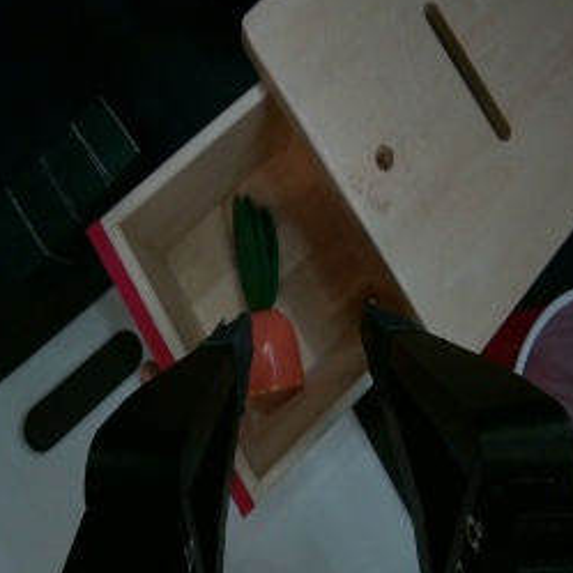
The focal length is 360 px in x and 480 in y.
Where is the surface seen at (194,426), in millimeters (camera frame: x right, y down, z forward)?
(-20, 23, 78)

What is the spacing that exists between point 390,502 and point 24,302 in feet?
0.82

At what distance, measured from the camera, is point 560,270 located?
25.9 centimetres

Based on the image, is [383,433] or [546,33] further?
[383,433]

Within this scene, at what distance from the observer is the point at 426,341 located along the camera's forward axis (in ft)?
0.35

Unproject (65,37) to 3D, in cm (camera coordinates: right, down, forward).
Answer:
(-14.9, -12.6, 24.2)

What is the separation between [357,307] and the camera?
0.24m

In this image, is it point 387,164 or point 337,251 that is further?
point 337,251

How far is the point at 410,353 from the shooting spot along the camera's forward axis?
101 millimetres

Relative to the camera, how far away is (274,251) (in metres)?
0.22

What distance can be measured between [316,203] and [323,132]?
9.1 centimetres

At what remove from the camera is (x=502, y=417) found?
0.07 metres

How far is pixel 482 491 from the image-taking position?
71mm

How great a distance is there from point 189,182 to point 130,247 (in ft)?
0.13

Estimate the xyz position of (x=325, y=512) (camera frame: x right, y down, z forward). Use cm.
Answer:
(2.5, 10.7, 22.8)

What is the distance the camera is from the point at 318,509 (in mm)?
228

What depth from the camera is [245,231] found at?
0.22 m

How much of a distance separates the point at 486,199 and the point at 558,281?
0.492 feet

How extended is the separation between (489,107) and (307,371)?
0.15m

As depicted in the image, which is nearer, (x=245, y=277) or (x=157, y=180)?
(x=157, y=180)

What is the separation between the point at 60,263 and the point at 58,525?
11.7 cm
